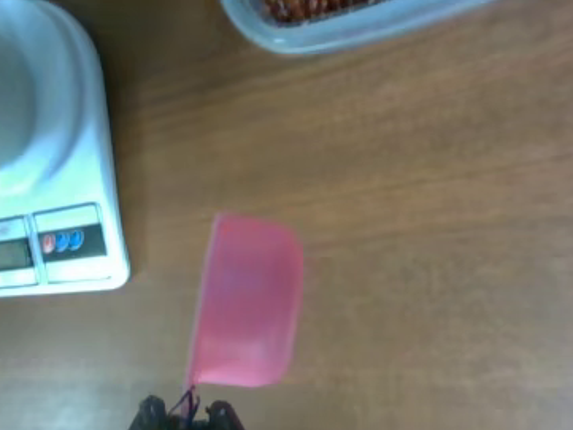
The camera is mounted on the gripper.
Query: Guess how far pixel 453,23 is from the lens. [centimeters]
Result: 28.9
Query: I'd like the distance from the camera to pixel 459,192. [centimeters]
Result: 28.9
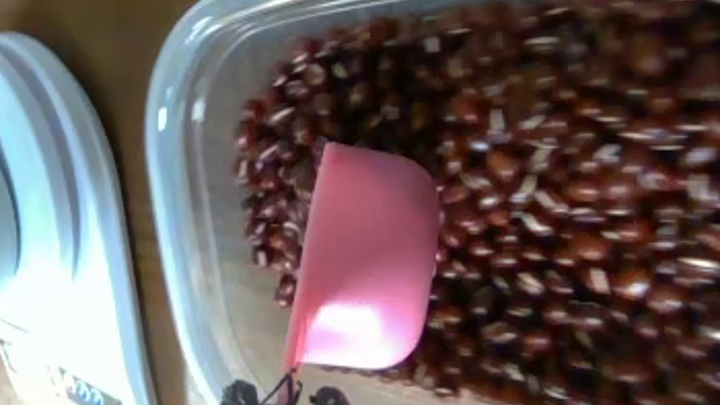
Query: Guess how far pixel 400,276 is from the lens. [centimeters]
Result: 13.0
Query: I'd like the distance from the camera to pixel 562,235. [centimeters]
Result: 13.9
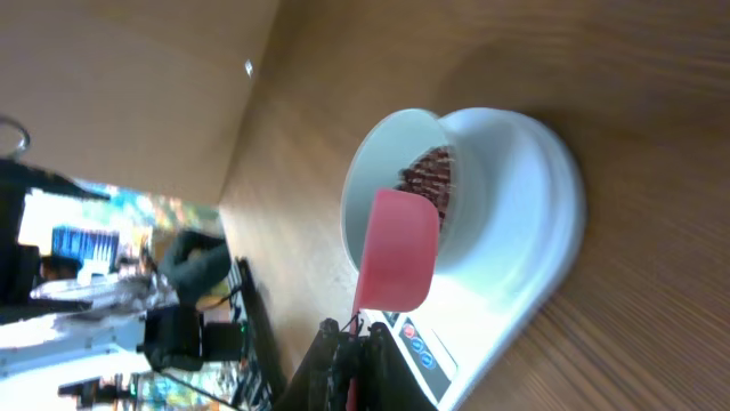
Query: Guess how far pixel 283,90 is from the lens. [centimeters]
Result: 75.2
Query: I'd like the distance from the camera to pixel 642,338. [centimeters]
Result: 19.1
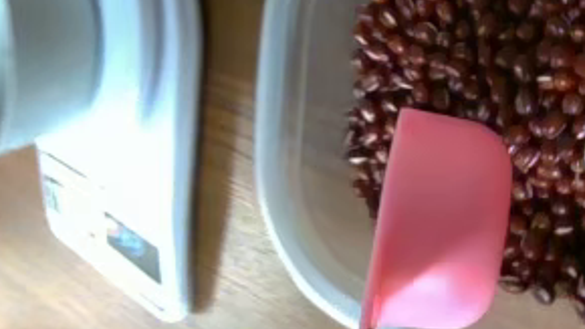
Query: Guess how far pixel 503,279 is from the lens. [centimeters]
Result: 17.5
Query: I'd like the distance from the camera to pixel 537,132. [centimeters]
Result: 16.1
